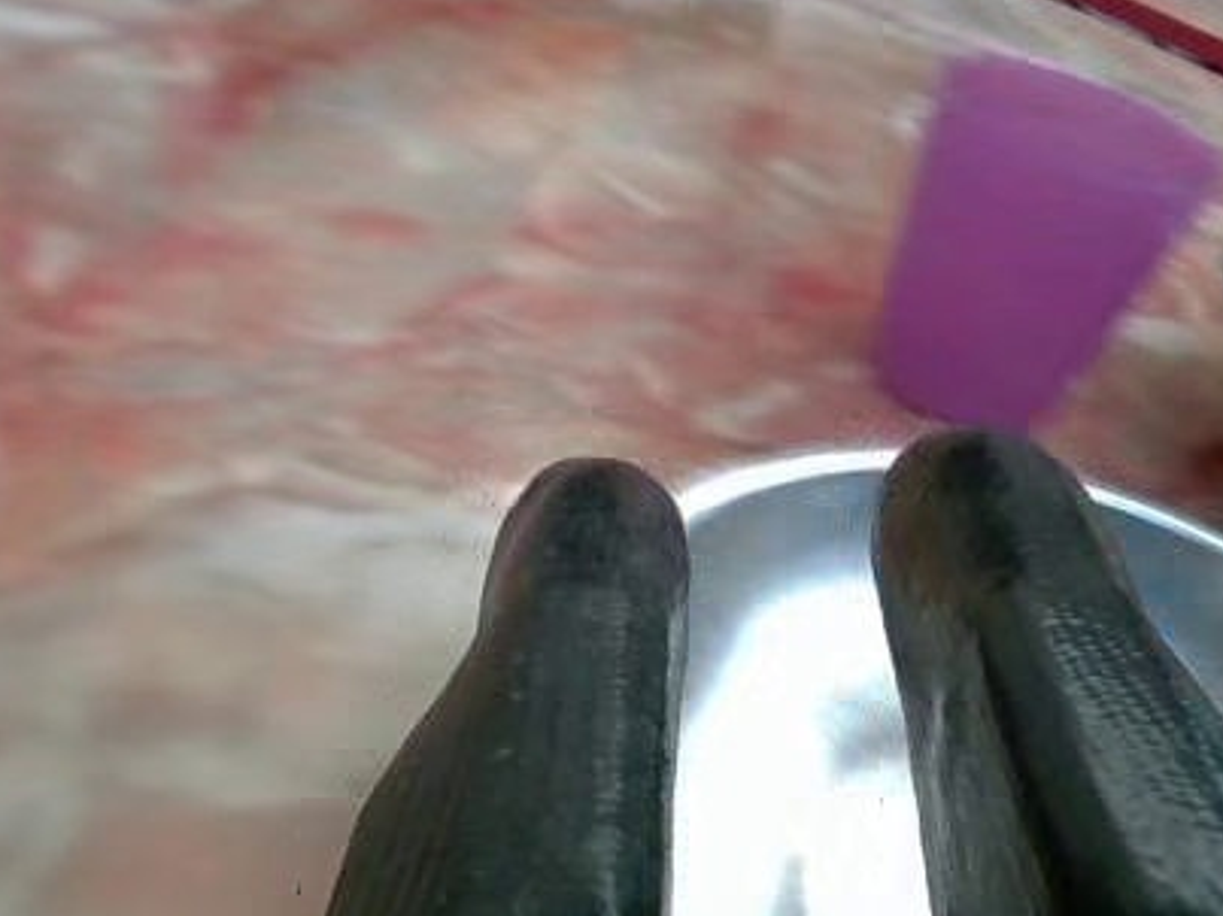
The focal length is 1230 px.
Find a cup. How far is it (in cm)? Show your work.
Position in the image: (996, 335)
Endpoints: (909, 213), (1136, 289)
Span in the image = sqrt((1136 - 909)^2 + (289 - 213)^2) = 239 px
Real span: about 5.6 cm
Distance from the camera = focal length * real span / span in the image = 1230 * 5.6 / 239 = 28.8 cm
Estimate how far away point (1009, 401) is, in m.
0.301
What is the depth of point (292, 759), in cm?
20.6
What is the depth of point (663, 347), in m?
0.335
